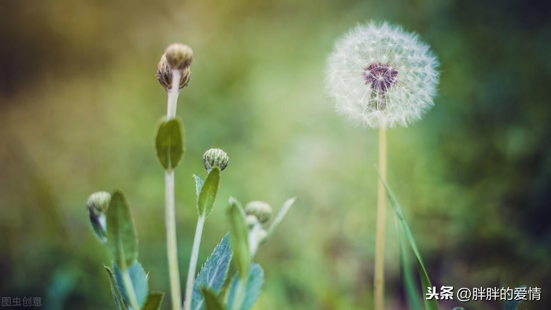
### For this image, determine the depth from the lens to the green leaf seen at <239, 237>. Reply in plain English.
Depth: 165 mm.

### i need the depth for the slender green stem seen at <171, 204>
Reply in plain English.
Looks like 176 mm.

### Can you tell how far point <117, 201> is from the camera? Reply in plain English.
It's about 168 mm away.

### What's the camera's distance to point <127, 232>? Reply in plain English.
I'd estimate 169 mm.

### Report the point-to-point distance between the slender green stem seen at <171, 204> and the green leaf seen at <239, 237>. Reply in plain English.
It comes to 33 mm.

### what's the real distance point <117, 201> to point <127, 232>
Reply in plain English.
13 mm or so.

